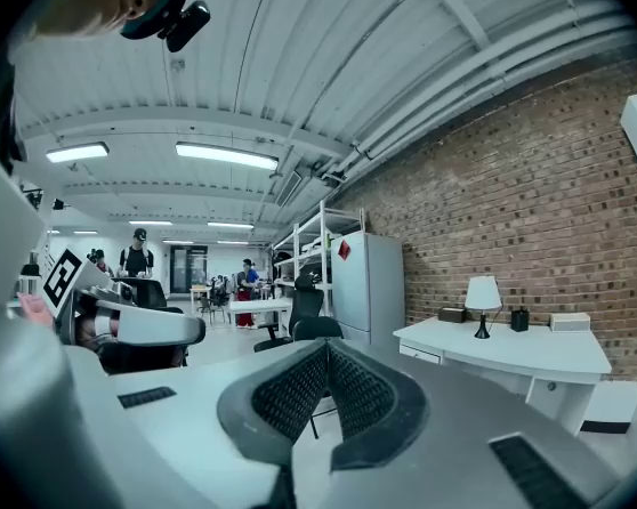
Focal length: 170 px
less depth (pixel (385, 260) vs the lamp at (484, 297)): The lamp at (484, 297).
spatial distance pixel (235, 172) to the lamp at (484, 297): 353cm.
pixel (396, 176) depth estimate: 179cm.
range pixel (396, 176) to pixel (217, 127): 209cm.
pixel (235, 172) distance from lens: 272cm.
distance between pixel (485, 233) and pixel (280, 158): 268cm.
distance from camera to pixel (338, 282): 169cm.
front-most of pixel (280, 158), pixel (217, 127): Pixel (217, 127).
